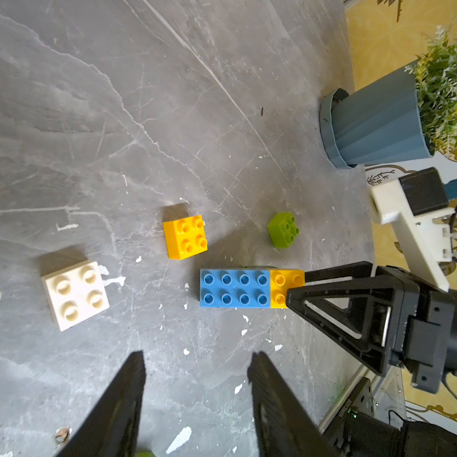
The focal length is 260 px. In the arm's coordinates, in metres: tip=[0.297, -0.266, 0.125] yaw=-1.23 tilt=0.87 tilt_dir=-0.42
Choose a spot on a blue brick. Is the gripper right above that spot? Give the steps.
Blue brick: at (228, 288)
Where the gripper would land: (91, 313)
Offset right in the picture ≈ 0.112 m
Offset up in the picture ≈ 0.011 m
Picture right, in the arm's axes = (cos(yaw), sin(yaw)) = (cos(-1.23), sin(-1.23)) = (0.334, -0.942)
Picture up, in the arm's axes = (-sin(yaw), cos(yaw)) = (0.942, 0.334)
Move = offset right · picture right + offset up · picture up = 0.112 · (0.334, -0.942) + 0.011 · (0.942, 0.334) = (0.048, -0.102) m
Goal = tip + move = (0.297, -0.266) + (0.048, -0.102) = (0.345, -0.368) m
Length of the move = √(0.048² + (-0.102)²) = 0.113 m
Lined up (within 0.02 m)? 0.113 ≥ 0.02, so no
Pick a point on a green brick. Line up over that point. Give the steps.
Green brick: at (282, 226)
Where the gripper would land: (91, 313)
Offset right in the picture ≈ 0.215 m
Offset up in the picture ≈ 0.071 m
Picture right, in the arm's axes = (cos(yaw), sin(yaw)) = (cos(-1.23), sin(-1.23)) = (0.334, -0.942)
Picture up, in the arm's axes = (-sin(yaw), cos(yaw)) = (0.942, 0.334)
Move = offset right · picture right + offset up · picture up = 0.215 · (0.334, -0.942) + 0.071 · (0.942, 0.334) = (0.139, -0.179) m
Goal = tip + move = (0.297, -0.266) + (0.139, -0.179) = (0.436, -0.445) m
Length of the move = √(0.139² + (-0.179)²) = 0.227 m
Lined up before the move (within 0.02 m)? 0.227 ≥ 0.02, so no
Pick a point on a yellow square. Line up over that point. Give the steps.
Yellow square: at (185, 238)
Where the gripper would land: (91, 313)
Offset right in the picture ≈ 0.069 m
Offset up in the picture ≈ 0.052 m
Picture right, in the arm's axes = (cos(yaw), sin(yaw)) = (cos(-1.23), sin(-1.23)) = (0.334, -0.942)
Picture up, in the arm's axes = (-sin(yaw), cos(yaw)) = (0.942, 0.334)
Move = offset right · picture right + offset up · picture up = 0.069 · (0.334, -0.942) + 0.052 · (0.942, 0.334) = (0.072, -0.048) m
Goal = tip + move = (0.297, -0.266) + (0.072, -0.048) = (0.369, -0.314) m
Length of the move = √(0.072² + (-0.048)²) = 0.087 m
Lined up before the move (within 0.02 m)? 0.087 ≥ 0.02, so no
